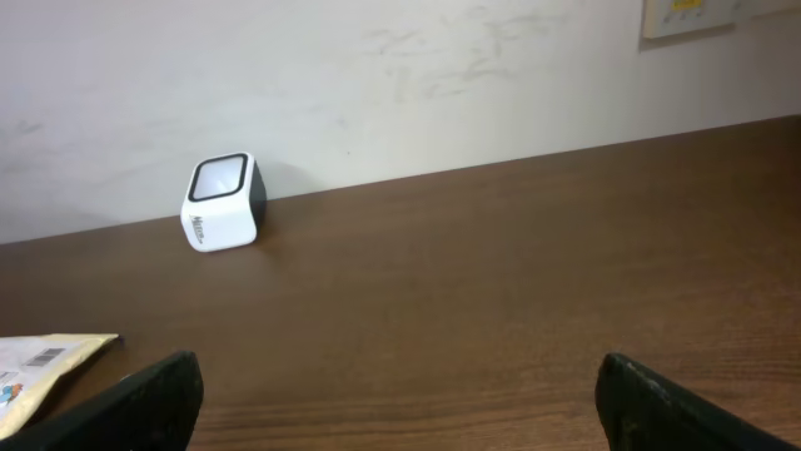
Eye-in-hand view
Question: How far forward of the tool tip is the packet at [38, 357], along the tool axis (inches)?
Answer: 7.4 in

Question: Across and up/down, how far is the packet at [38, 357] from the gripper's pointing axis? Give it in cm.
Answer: left: 30.5 cm / down: 17.3 cm

